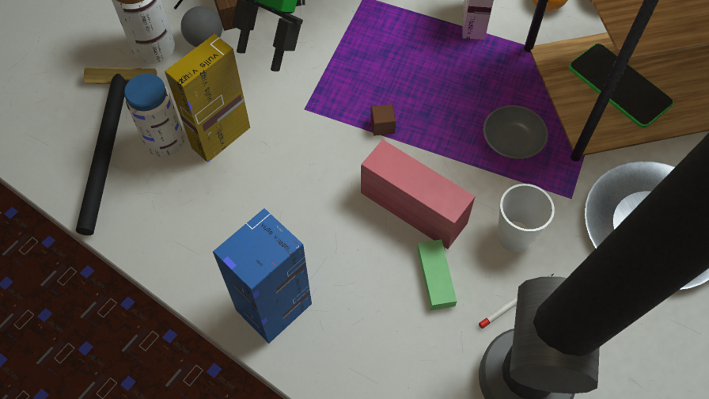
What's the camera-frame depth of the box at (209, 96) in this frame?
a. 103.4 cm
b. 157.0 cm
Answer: a
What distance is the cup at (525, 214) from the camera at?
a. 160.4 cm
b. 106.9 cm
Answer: b
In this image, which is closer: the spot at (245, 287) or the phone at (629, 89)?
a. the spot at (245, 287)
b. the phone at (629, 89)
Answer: a
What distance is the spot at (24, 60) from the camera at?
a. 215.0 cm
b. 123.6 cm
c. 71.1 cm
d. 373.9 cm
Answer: b
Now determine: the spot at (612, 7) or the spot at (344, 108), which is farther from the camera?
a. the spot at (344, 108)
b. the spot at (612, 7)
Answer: a
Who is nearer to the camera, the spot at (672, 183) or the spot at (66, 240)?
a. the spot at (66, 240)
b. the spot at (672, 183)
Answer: b
